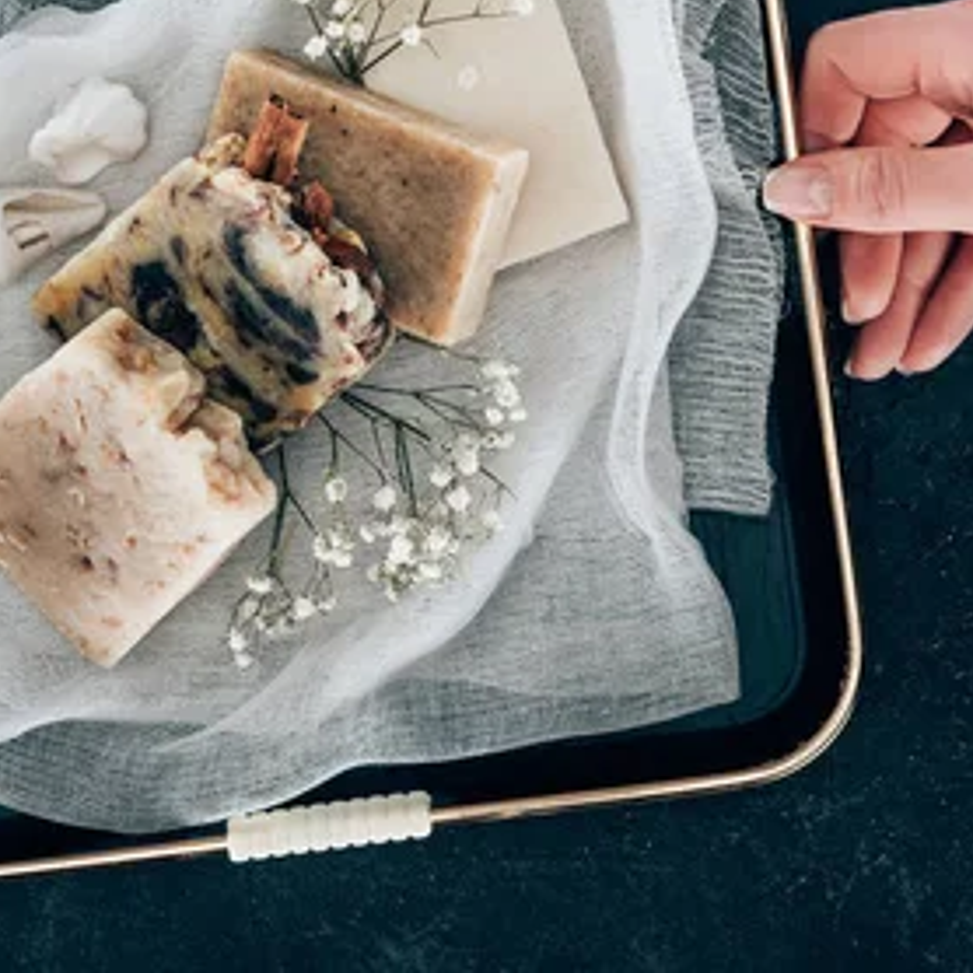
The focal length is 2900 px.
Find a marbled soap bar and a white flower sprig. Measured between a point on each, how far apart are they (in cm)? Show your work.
Marbled soap bar: at (232, 285), depth: about 73.8 cm
White flower sprig: at (393, 498), depth: about 75.3 cm
Difference across the image: about 6.9 cm
Depth difference = 75.3 - 73.8 = 1.5 cm
Distance = sqrt(difference across the image^2 + depth difference^2) = sqrt(6.9^2 + 1.5^2) = 7.1 cm
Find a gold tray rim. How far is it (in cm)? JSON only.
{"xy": [785, 141], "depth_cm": 77.2}
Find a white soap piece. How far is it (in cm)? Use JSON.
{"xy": [516, 92], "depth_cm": 75.8}
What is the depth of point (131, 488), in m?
0.739
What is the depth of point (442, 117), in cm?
76.0
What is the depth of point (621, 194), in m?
0.757
